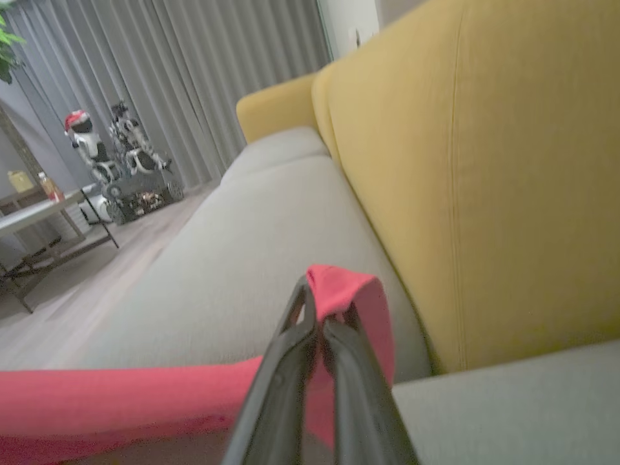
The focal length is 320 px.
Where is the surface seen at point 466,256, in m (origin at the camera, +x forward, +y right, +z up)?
(0.329, 0.164, -0.025)

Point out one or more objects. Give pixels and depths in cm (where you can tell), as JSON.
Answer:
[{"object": "garment", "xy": [65, 394]}, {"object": "low table", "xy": [13, 227], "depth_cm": 160.7}]

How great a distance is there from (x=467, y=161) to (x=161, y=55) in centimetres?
361.1

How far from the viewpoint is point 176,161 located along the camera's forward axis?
3484mm

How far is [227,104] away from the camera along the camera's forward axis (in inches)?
130.85

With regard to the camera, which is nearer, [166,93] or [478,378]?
[478,378]

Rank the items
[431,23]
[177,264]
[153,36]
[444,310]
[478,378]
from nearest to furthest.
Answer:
[478,378], [431,23], [444,310], [177,264], [153,36]

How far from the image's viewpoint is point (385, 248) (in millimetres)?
607

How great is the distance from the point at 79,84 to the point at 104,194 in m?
1.20

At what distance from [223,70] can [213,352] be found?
3.35 m

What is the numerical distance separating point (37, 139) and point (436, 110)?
4068 mm

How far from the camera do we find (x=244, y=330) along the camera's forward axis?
17.44 inches

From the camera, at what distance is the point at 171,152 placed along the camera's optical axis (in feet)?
11.35

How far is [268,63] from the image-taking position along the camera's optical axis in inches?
126.20

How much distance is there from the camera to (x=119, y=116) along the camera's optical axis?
2.99 metres

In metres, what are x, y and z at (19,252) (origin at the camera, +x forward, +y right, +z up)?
(2.313, -2.137, -0.143)

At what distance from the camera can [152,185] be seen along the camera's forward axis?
3046mm

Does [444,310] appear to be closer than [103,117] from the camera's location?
Yes
